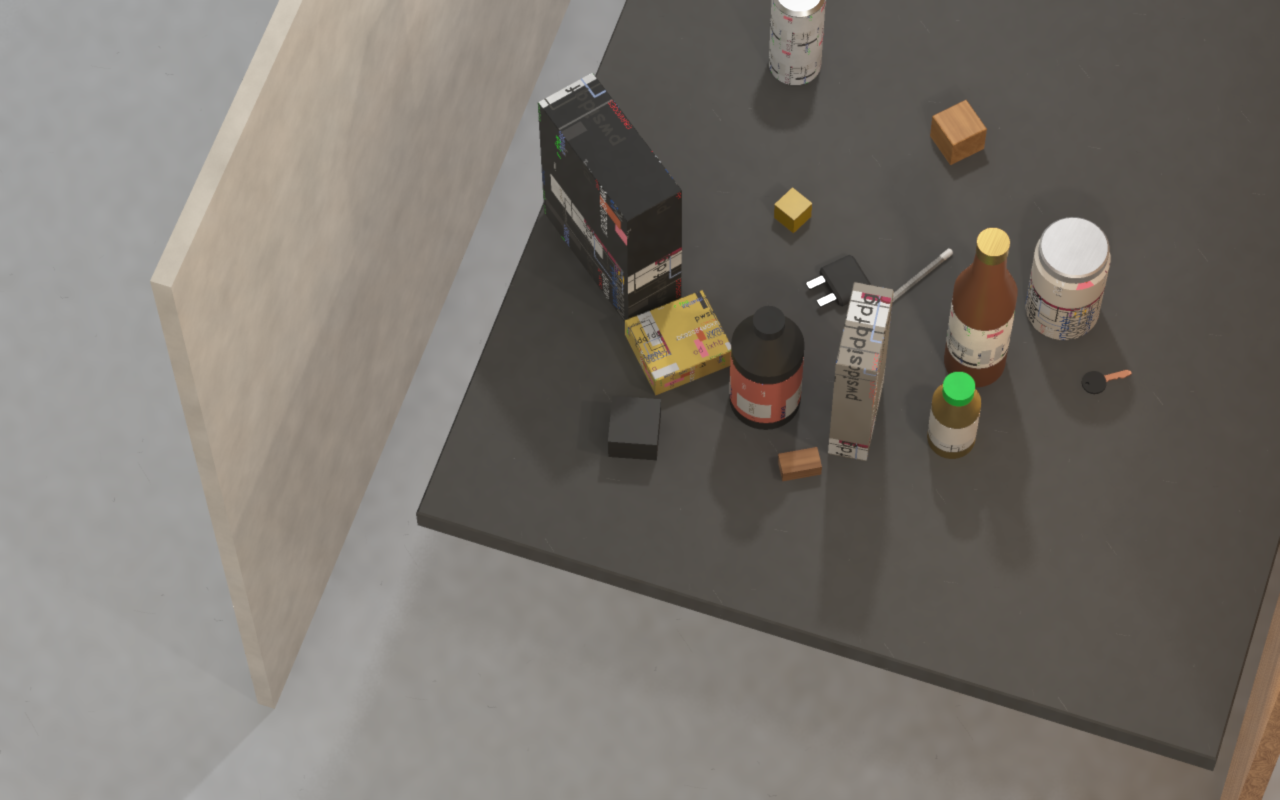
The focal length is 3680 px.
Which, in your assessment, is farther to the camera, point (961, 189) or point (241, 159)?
point (961, 189)

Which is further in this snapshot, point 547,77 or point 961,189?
point 547,77

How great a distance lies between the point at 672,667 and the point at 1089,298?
811mm

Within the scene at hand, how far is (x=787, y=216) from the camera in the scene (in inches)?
142.67

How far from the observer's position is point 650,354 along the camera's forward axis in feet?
11.63

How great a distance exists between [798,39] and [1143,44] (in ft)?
1.21

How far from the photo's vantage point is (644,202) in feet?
11.22

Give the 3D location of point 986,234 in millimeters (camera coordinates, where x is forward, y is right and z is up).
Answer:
(3373, 318, 152)

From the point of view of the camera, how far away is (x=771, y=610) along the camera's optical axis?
3454 mm

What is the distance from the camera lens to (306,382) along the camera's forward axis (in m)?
3.79

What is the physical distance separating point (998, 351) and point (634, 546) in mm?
394

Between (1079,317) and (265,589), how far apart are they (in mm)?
929

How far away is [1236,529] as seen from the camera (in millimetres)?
3490

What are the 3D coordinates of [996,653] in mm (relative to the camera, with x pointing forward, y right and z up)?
(3433, 333, -237)

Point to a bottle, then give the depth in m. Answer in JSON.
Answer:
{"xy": [766, 369], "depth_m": 3.440}

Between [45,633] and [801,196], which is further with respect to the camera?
[45,633]

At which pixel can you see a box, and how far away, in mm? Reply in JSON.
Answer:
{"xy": [610, 198], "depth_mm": 3421}

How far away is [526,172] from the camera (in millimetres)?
4398

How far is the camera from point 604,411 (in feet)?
11.65
